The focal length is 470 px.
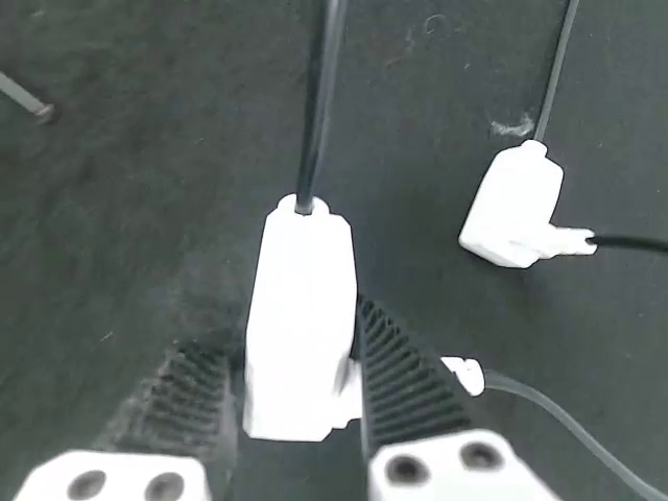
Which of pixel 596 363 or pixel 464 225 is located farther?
pixel 596 363

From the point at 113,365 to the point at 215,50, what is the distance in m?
0.127

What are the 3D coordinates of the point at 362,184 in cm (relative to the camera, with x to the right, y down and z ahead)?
(1.5, -2.6, 20.6)

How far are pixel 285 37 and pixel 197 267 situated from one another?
10.0 centimetres

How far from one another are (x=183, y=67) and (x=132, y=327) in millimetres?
101

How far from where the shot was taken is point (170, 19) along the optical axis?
0.594ft

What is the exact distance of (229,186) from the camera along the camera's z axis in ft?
0.623

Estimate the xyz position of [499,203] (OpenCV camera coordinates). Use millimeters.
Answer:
(77, -18, 214)

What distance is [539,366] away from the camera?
237 mm

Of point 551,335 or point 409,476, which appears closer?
point 409,476

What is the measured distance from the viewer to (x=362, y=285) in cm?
20.8

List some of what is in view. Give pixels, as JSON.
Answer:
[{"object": "white corded block", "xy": [300, 283]}]

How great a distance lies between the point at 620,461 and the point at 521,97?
0.200 meters

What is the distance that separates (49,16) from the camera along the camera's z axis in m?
0.169

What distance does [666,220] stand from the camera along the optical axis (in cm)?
25.7

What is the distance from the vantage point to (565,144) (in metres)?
0.238

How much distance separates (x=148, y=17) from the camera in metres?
0.179

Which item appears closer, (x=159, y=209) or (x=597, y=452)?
(x=159, y=209)
